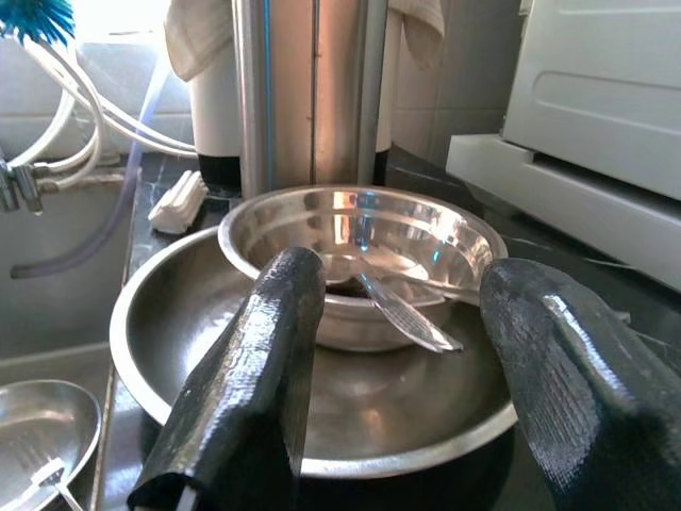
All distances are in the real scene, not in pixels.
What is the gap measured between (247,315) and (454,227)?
0.650ft

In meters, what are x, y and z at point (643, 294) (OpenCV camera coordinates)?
(0.209, 0.031, 0.295)

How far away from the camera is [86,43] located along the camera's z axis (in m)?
0.451

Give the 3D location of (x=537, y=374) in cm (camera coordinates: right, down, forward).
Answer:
(3.3, 2.1, 7.1)

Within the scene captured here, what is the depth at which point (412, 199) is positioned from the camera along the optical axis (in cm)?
26.9

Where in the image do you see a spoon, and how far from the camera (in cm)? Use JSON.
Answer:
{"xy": [399, 310], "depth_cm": 16.6}

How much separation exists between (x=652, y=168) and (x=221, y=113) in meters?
0.376

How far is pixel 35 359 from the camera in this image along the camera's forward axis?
1.706ft

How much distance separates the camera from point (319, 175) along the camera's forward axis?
33.4 centimetres

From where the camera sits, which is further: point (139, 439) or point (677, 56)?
point (677, 56)

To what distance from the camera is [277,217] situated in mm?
257

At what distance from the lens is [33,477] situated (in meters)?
0.382

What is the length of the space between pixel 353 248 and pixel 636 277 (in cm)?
22.0

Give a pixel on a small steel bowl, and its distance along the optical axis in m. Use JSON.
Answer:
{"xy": [363, 240], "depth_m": 0.268}

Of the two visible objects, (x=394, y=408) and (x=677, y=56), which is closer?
(x=394, y=408)

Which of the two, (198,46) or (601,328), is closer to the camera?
(601,328)

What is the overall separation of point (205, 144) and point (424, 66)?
25.3 cm

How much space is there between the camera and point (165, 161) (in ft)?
1.530

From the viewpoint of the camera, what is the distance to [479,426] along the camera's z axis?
143mm
